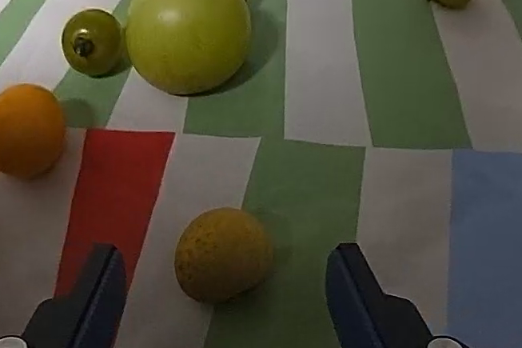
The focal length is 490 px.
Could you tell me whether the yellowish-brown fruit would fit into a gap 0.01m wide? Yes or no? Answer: no
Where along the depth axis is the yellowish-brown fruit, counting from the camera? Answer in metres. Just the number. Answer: 0.127
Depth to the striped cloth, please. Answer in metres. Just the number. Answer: 0.146
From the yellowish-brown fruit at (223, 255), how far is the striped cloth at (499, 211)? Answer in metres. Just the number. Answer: 0.094
